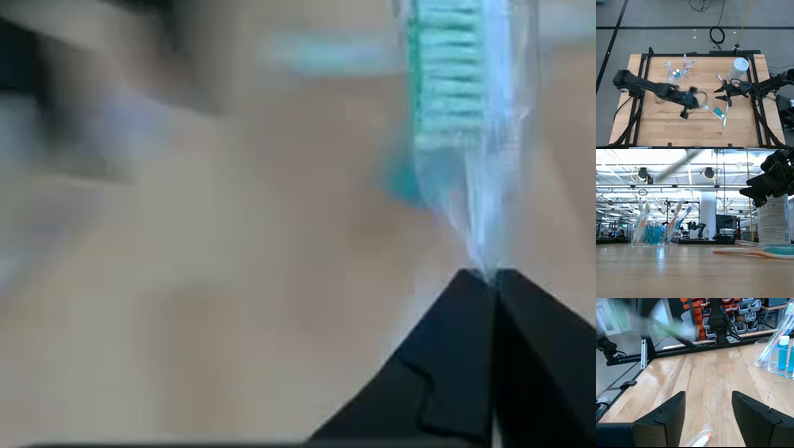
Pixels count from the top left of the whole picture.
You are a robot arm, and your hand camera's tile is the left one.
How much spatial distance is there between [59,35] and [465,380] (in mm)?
455

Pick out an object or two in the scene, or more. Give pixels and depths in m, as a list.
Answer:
- toothbrush (454, 48): 0.124 m

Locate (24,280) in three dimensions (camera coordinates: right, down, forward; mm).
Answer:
(-146, 30, 417)

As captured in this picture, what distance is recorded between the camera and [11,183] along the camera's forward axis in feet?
1.461

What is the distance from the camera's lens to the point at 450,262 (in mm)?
329

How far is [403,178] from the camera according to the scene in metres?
0.353

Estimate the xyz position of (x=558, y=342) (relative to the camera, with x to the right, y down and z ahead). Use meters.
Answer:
(0.029, 0.013, 0.076)

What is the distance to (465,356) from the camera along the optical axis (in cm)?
7.5

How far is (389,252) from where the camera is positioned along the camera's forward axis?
34.3 centimetres

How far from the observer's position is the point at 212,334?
1.192ft

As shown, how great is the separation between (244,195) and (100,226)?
0.086 meters

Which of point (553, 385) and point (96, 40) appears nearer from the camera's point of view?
point (553, 385)

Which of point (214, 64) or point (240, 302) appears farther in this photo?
point (214, 64)

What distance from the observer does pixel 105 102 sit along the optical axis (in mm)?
442

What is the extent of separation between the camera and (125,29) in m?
0.456

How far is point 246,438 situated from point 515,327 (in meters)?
0.274

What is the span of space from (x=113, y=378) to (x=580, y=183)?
9.83 inches

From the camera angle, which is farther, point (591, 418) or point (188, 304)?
point (188, 304)
